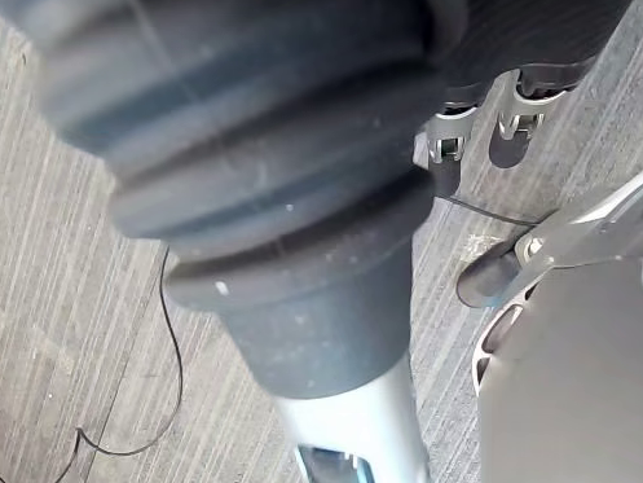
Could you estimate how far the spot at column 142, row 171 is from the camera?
5.2 centimeters
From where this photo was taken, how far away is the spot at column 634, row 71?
49.5 centimeters
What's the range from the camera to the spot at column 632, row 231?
14.0 centimeters
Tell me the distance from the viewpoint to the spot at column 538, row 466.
8.8 centimeters
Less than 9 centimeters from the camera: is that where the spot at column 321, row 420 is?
yes
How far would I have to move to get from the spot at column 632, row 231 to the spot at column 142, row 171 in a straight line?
16.1 centimeters
